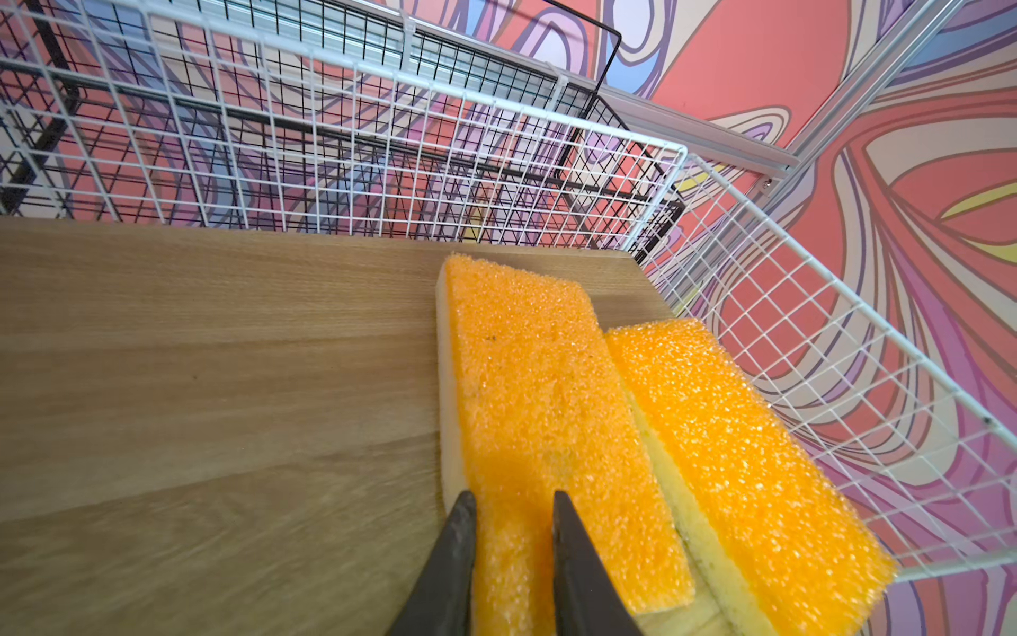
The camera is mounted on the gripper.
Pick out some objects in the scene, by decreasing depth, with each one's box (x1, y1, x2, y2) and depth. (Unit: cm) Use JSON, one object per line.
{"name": "orange sponge", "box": [607, 320, 896, 636], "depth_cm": 11.9}
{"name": "orange sponge", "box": [437, 256, 693, 636], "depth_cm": 11.4}

